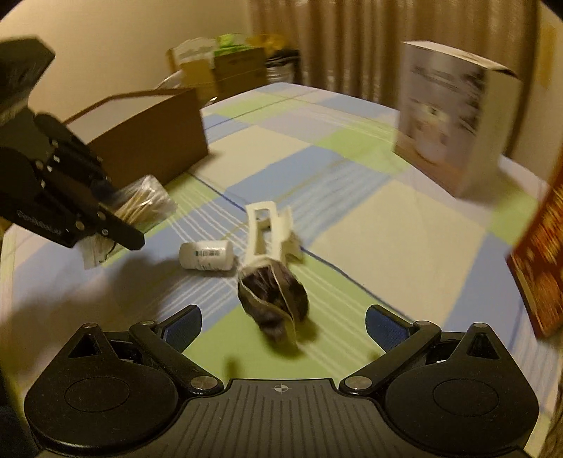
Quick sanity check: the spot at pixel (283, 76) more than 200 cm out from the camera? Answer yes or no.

no

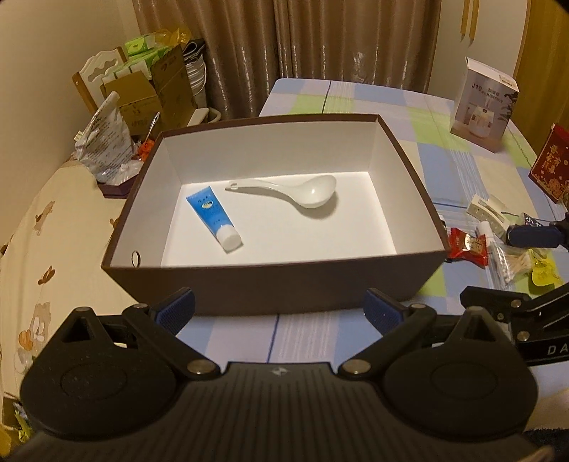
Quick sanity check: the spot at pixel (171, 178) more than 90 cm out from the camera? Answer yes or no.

no

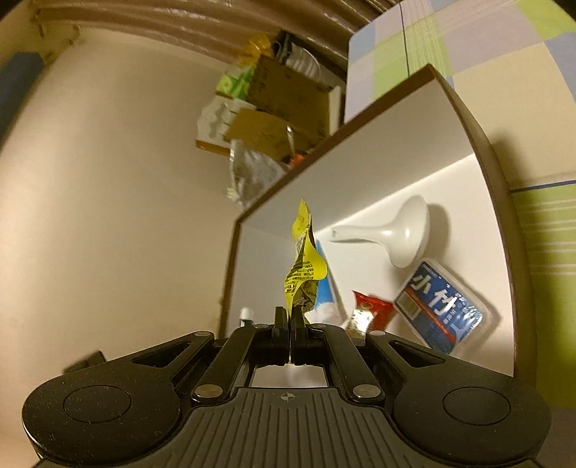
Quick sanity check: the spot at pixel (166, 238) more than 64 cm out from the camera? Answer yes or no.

yes

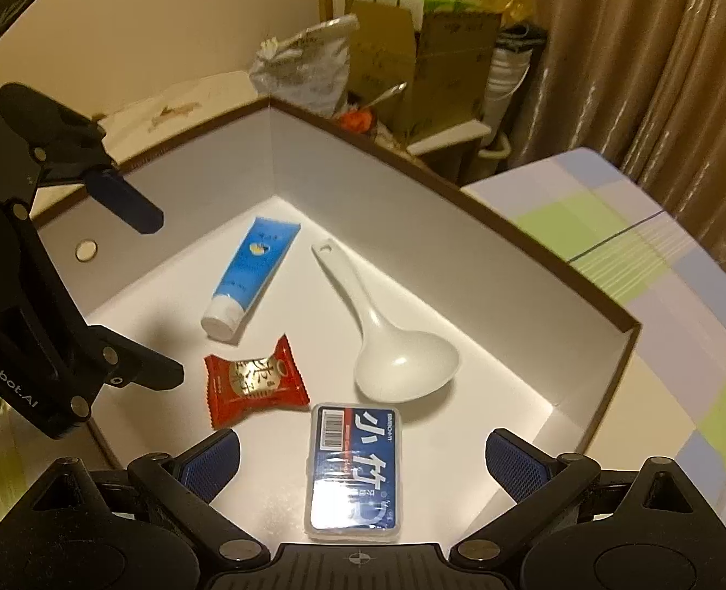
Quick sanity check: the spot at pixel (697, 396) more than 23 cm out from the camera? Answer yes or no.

yes

